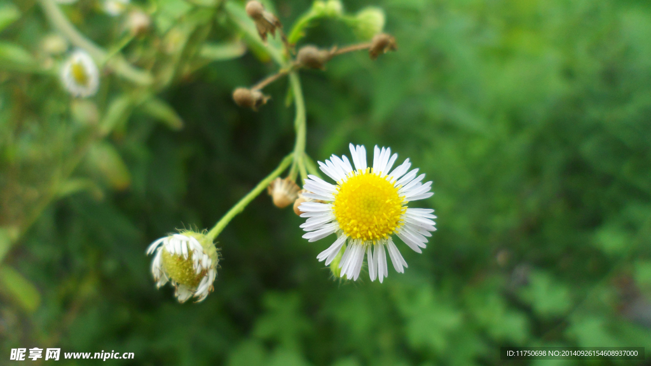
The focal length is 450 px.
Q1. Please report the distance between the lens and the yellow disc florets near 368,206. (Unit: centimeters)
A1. 5 cm.

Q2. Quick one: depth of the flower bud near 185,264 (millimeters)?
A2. That's 52 mm.

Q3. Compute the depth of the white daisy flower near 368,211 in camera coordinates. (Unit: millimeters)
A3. The white daisy flower near 368,211 sits about 50 mm away.

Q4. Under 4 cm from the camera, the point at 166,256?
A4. no

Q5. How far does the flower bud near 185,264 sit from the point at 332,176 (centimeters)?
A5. Roughly 2 cm.

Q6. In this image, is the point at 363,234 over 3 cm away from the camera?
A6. yes

